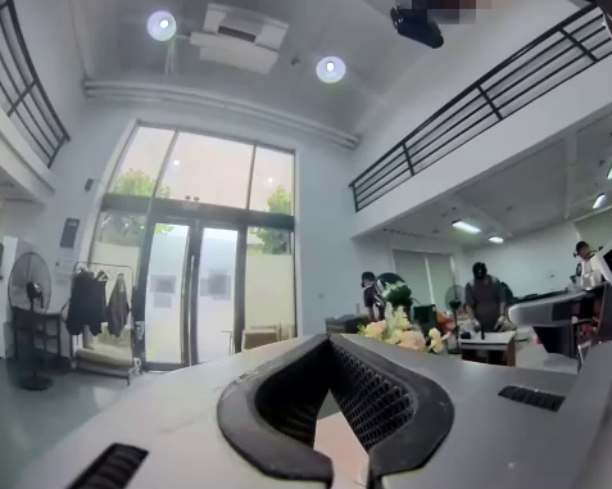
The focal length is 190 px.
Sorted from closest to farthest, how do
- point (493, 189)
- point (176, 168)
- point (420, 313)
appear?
point (493, 189), point (176, 168), point (420, 313)

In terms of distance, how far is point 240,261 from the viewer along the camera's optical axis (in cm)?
313.5

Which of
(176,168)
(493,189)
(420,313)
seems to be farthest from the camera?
(420,313)

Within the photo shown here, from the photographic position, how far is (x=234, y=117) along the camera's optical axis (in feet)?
11.400

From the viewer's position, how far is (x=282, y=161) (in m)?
3.996

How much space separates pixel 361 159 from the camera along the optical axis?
4.002m

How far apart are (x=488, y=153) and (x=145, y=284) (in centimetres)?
491.9

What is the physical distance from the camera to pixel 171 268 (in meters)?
2.675

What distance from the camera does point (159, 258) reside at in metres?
2.634

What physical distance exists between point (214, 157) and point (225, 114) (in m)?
0.959

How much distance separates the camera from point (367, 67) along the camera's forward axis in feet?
10.017

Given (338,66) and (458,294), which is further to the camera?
(458,294)

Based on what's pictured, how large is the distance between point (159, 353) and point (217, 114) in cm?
433.0

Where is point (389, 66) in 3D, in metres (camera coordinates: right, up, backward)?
(1.665, 3.720, -2.909)

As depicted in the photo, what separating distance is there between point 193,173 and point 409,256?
5200 mm

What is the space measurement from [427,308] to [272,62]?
19.275ft

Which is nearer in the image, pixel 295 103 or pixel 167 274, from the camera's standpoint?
pixel 167 274

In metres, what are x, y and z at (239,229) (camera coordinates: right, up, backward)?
(-1.148, 0.261, -3.257)

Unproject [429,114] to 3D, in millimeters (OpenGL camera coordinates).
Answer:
(1962, 2107, -2407)

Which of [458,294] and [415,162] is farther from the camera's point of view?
[458,294]

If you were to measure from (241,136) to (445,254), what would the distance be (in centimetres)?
672.9

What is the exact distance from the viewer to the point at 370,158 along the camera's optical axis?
3.721 m

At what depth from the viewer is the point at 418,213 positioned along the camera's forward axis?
3.279 m
